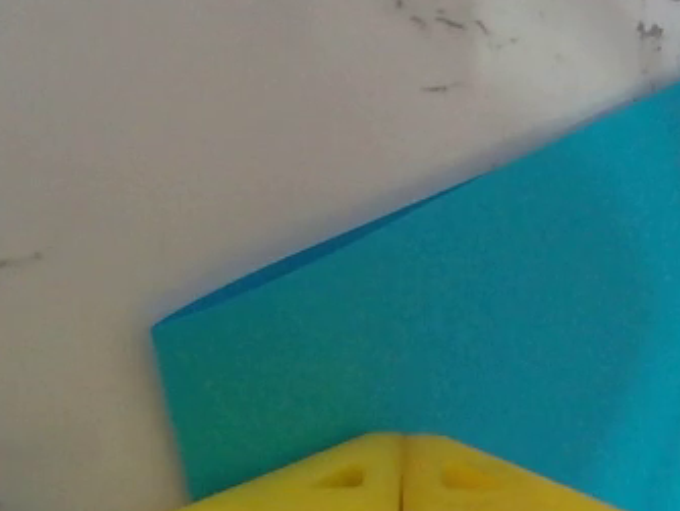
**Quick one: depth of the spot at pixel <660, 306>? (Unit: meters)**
Depth: 0.126 meters.

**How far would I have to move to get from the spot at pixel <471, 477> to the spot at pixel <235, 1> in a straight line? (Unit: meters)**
Somewhere around 0.050 meters.

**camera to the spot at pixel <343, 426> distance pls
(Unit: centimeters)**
That's 8.7 centimeters.

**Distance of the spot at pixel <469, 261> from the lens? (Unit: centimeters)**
It's about 9.4 centimeters away.

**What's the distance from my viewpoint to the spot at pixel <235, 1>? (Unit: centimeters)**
It's about 6.9 centimeters away.

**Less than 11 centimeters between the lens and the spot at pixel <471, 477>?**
Yep

